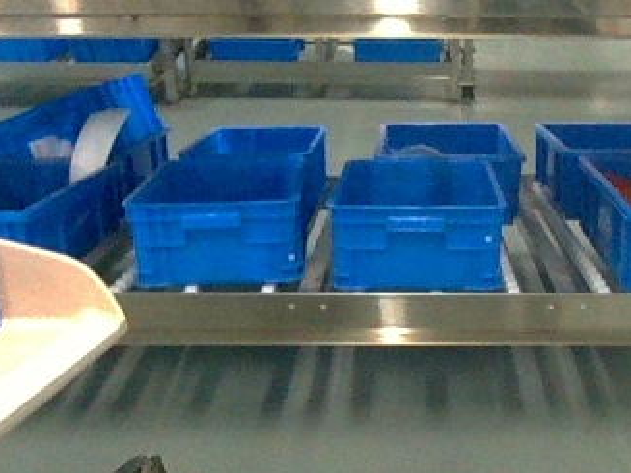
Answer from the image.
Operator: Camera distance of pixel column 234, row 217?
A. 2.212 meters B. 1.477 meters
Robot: B
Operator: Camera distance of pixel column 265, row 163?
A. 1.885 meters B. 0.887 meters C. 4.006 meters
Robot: A
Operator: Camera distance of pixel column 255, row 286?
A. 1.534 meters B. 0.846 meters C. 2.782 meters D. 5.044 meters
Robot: A
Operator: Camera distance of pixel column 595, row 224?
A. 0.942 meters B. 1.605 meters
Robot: B
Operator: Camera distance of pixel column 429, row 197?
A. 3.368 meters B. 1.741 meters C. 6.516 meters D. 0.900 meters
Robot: B
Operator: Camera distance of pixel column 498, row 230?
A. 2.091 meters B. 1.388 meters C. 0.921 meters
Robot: B
